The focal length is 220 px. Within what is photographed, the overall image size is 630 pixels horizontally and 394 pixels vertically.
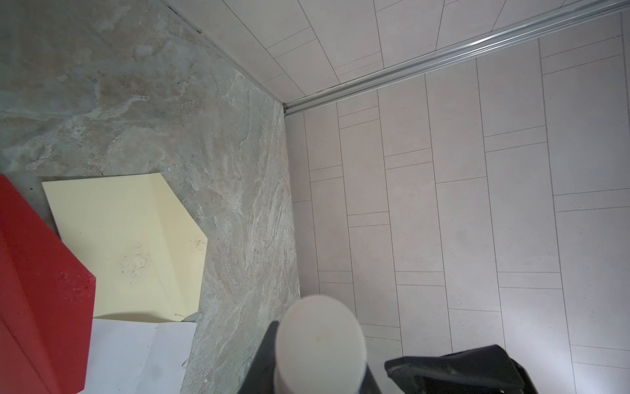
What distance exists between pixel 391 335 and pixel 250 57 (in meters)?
0.85

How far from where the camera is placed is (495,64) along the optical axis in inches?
22.47

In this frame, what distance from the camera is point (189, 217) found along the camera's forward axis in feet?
1.14

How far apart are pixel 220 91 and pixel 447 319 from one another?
81.9 centimetres

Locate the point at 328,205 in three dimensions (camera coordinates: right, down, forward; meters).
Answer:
(0.086, -0.013, 0.769)

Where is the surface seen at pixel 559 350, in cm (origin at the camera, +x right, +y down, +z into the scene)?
(62.7, 31.7, 53.5)

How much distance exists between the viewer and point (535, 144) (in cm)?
54.5

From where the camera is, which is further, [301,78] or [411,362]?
[301,78]

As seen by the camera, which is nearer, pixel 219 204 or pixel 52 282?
pixel 52 282

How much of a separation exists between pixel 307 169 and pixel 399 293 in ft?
1.59

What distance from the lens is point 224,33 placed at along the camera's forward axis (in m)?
0.48

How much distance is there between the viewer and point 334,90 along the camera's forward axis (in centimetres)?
72.4

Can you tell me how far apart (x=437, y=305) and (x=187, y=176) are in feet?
2.36

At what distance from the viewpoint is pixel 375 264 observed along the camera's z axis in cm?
71.0

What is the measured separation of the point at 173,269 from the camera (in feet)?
1.15

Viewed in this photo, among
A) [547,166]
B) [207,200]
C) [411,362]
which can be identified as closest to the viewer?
[411,362]

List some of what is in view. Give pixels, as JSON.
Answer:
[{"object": "white glue stick", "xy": [318, 341]}]

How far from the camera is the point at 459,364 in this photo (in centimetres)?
11.6
